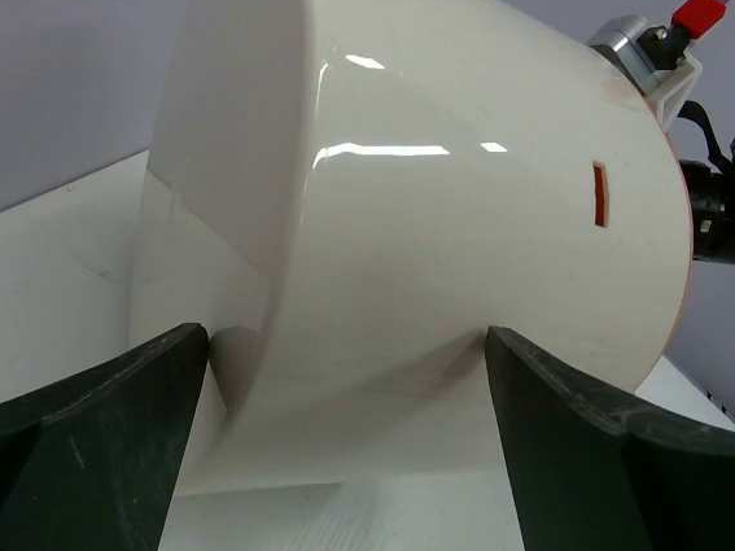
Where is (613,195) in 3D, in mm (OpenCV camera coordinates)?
(80, -26, 166)

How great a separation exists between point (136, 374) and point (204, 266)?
0.061 meters

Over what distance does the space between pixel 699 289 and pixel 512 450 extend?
673 millimetres

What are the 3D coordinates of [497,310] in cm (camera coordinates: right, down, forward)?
(3.7, 1.0, 14.6)

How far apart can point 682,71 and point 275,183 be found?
264 millimetres

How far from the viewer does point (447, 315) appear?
0.454ft

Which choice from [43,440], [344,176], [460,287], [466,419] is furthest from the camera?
[466,419]

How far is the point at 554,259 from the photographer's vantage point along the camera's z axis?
15.1cm

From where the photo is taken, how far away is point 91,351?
0.289 metres

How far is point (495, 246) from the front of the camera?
0.458 ft

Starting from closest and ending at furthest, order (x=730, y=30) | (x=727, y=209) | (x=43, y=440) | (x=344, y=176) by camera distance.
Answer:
(x=43, y=440), (x=344, y=176), (x=727, y=209), (x=730, y=30)

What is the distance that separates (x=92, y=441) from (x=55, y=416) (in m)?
0.011

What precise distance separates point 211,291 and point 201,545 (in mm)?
184

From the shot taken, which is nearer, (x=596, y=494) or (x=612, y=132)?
(x=596, y=494)

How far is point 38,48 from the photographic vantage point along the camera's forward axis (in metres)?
0.261

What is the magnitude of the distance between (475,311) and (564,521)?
62mm

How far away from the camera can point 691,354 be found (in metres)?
0.715

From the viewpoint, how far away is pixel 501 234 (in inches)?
5.50

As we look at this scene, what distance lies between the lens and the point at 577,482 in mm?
86

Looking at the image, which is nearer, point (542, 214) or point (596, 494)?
point (596, 494)

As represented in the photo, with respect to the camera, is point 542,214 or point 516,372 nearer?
point 516,372

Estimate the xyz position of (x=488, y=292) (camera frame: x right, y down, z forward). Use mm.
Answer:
(33, 5, 142)

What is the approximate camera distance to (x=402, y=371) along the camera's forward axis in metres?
0.143
